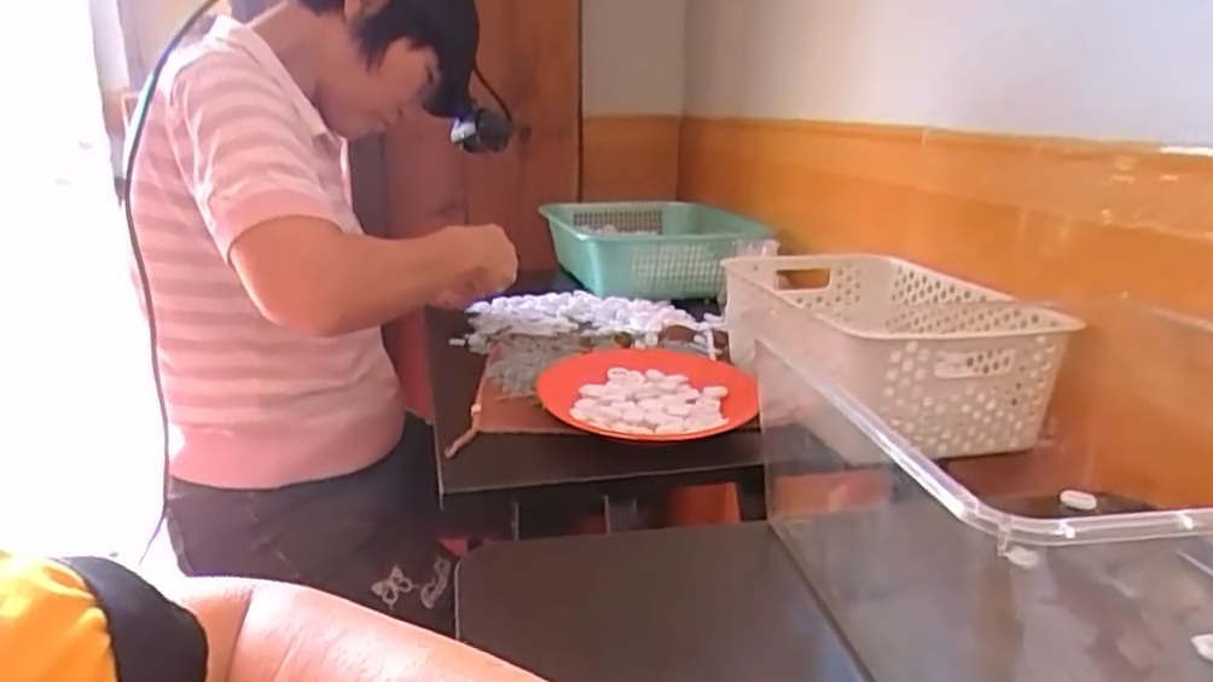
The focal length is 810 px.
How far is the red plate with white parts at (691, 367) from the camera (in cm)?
72.8
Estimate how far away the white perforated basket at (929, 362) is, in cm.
77.9
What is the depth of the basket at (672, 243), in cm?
127.6
